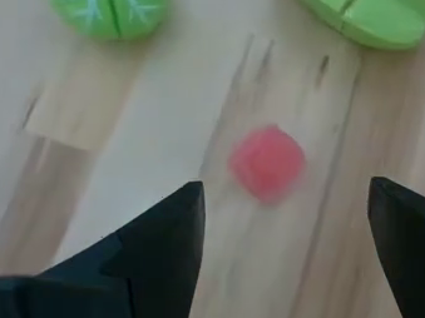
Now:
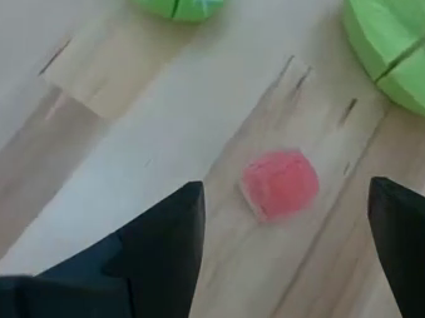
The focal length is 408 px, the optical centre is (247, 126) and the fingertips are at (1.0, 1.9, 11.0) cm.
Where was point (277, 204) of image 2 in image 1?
[267, 185]
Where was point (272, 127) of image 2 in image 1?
[250, 109]
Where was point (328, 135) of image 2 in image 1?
[308, 100]
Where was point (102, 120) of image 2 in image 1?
[88, 153]
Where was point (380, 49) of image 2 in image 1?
[327, 0]
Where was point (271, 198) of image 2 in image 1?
[259, 180]
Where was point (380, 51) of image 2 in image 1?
[328, 2]
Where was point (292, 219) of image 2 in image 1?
[292, 194]
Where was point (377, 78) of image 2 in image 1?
[341, 28]
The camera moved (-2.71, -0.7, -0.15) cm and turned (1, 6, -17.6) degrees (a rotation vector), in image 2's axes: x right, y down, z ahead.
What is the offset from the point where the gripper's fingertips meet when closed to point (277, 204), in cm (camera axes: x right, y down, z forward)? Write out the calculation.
Same point in image 1: (267, 185)
Lens distortion: small
Without the rotation = (267, 185) rotated by (-1, -6, 17.6) degrees = (205, 189)
Parallax in x = 205 − 277 = -72 px
Pixels from centre = 205 − 247 = -42 px
Depth = (focal length × move right − pixels from centre × move ahead) / parallax = (408 × (-2.71) − (-42) × (-0.15)) / (-72) = (-1105.68 − 6.3) / (-72) = -1111.98 / (-72) = 15.4 cm
Right of the camera = (x − centre x) × depth / focal length = (277 − 247) × 15.4 / 408 = 1.1 cm
Down from the camera = (y − centre y) × depth / focal length = (204 − 126) × 15.4 / 408 = 2.9 cm
From the fingertips = (right, down, depth) − fingertips = (1.1, 2.9, 15.4) − (1.0, 1.9, 11.0) = (0.1, 1.0, 4.4) cm
Between the fingers? no
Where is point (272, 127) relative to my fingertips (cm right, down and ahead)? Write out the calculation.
Same point in image 1: (250, 109)
Lens distortion: small
Without the rotation = (250, 109) rotated by (-1, -6, 17.6) degrees = (212, 111)
Parallax in x = 212 − 272 = -60 px
Pixels from centre = 212 − 247 = -35 px
Depth = (focal length × move right − pixels from centre × move ahead) / parallax = (408 × (-2.71) − (-35) × (-0.15)) / (-60) = (-1105.68 − 5.25) / (-60) = -1110.93 / (-60) = 18.5 cm
Right of the camera = (x − centre x) × depth / focal length = (272 − 247) × 18.5 / 408 = 1.1 cm
Down from the camera = (y − centre y) × depth / focal length = (127 − 126) × 18.5 / 408 = 0.0 cm
From the fingertips = (right, down, depth) − fingertips = (1.1, 0.0, 18.5) − (1.0, 1.9, 11.0) = (0.1, -1.9, 7.5) cm
Between the fingers? no
